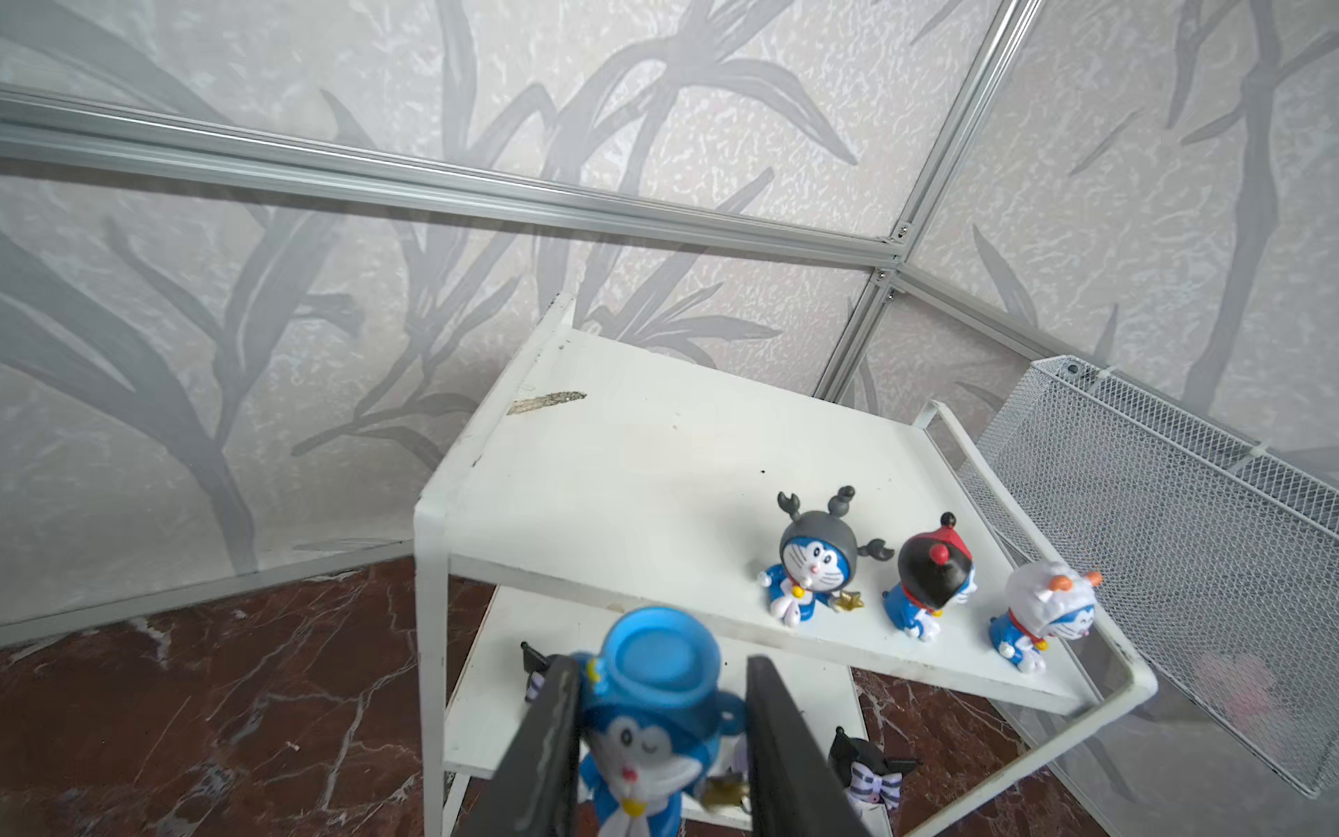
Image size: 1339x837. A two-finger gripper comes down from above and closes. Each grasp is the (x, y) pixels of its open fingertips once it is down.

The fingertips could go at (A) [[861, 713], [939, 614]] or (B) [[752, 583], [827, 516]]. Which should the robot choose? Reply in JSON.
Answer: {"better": "B", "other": "misses"}

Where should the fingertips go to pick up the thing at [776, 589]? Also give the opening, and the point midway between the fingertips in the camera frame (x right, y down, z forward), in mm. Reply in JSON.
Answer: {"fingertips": [[746, 549], [886, 579]], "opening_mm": 60, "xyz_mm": [60, 55, 186]}

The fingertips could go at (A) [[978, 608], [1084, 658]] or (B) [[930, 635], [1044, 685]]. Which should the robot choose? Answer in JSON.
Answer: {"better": "A", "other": "misses"}

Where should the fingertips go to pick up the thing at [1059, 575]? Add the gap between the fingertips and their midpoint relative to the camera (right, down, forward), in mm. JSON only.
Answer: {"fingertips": [[971, 601], [1086, 652]], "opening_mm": 50, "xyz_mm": [158, 85, 205]}

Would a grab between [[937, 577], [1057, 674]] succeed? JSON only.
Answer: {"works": false, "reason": "finger_hits_object"}

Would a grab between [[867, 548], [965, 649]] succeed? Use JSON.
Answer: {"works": true}

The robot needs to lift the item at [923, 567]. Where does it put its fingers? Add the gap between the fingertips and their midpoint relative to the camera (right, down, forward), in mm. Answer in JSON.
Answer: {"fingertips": [[867, 548], [974, 642]], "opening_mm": 50, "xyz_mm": [108, 71, 202]}

